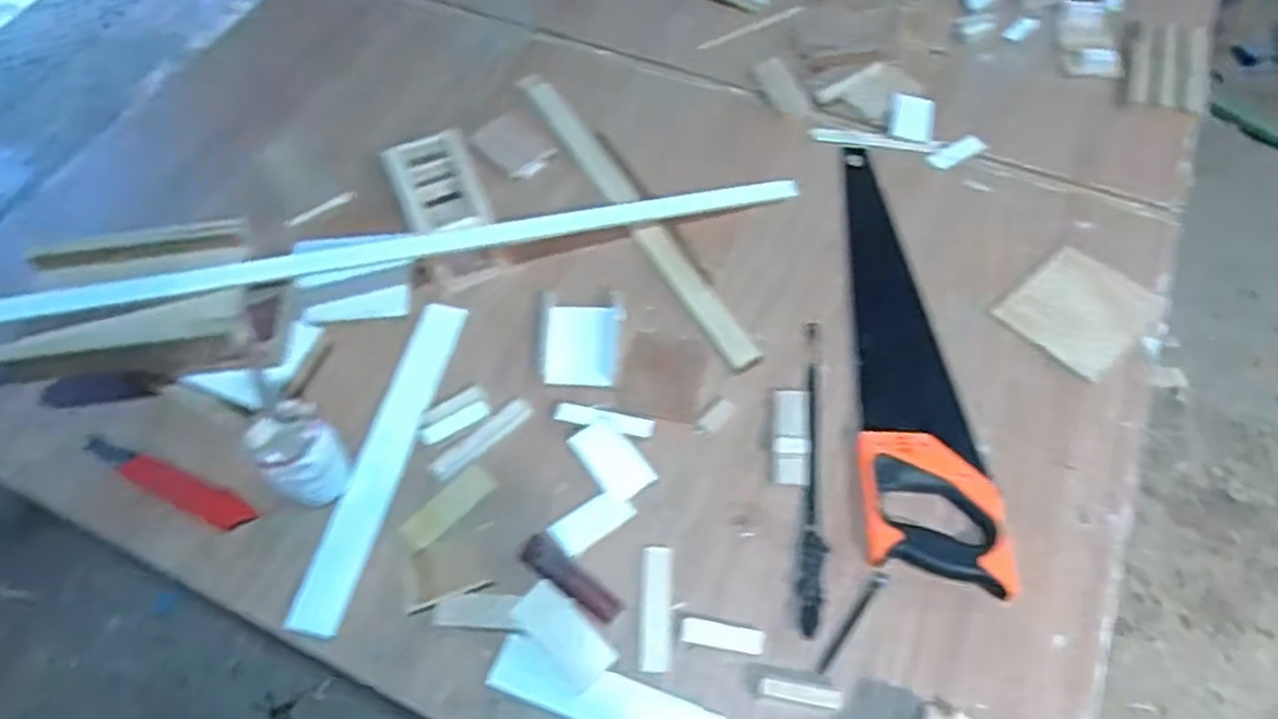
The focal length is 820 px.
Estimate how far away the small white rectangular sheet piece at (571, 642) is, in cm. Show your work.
Edge pixels: (526, 593), (600, 676)
Physical size parallel to the image plane ≈ 9.1 cm
Apparent size = √((600 − 526)² + (676 − 593)²) = 111 px
Depth = focal length × physical size / apparent size = 820 × 9.1 / 111 = 67.2 cm
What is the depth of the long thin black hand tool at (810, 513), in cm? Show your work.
Edge pixels: (818, 323), (804, 637)
Physical size parallel to the image plane ≈ 28.8 cm
Apparent size = √((818 − 804)² + (637 − 323)²) = 314 px
Depth = focal length × physical size / apparent size = 820 × 28.8 / 314 = 75.2 cm
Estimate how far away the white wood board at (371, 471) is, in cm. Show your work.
Edge pixels: (450, 305), (307, 634)
Physical size parallel to the image plane ≈ 33.6 cm
Apparent size = √((450 − 307)² + (634 − 305)²) = 359 px
Depth = focal length × physical size / apparent size = 820 × 33.6 / 359 = 76.7 cm
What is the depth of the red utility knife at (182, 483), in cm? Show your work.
Edge pixels: (84, 447), (251, 521)
Physical size parallel to the image plane ≈ 16.9 cm
Apparent size = √((251 − 84)² + (521 − 447)²) = 183 px
Depth = focal length × physical size / apparent size = 820 × 16.9 / 183 = 75.7 cm
